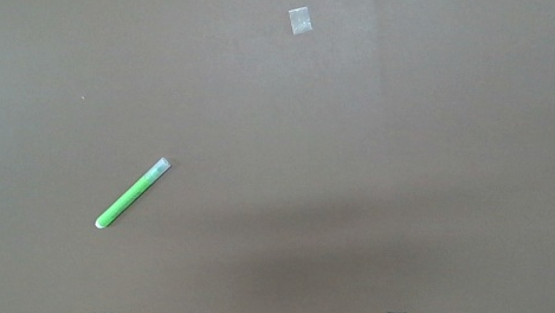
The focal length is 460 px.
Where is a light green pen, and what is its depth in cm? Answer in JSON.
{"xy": [147, 180], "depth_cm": 60.6}
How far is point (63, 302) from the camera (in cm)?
64.4
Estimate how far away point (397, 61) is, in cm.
56.5
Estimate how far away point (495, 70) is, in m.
0.555
